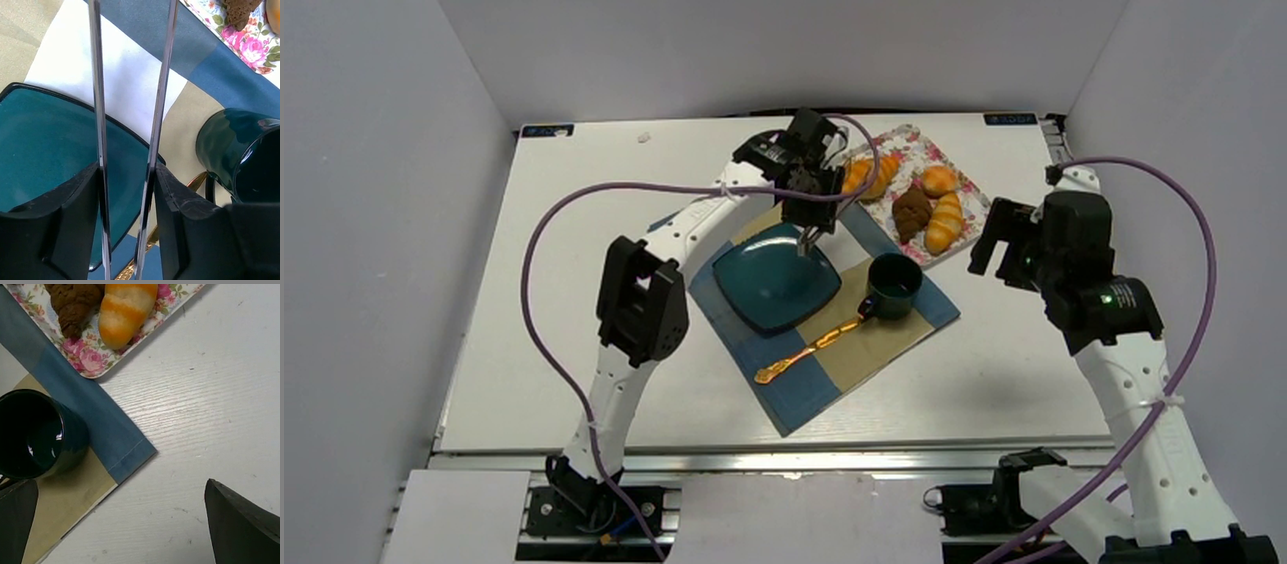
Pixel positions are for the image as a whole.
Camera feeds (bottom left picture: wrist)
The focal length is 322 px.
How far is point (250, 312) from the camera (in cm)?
36.1
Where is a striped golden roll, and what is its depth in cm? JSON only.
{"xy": [127, 296], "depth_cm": 34.8}
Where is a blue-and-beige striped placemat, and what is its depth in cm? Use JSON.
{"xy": [113, 435], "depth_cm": 37.2}
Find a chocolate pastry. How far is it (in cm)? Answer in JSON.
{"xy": [74, 288], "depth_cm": 35.1}
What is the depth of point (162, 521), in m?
0.368
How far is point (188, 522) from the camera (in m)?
0.363
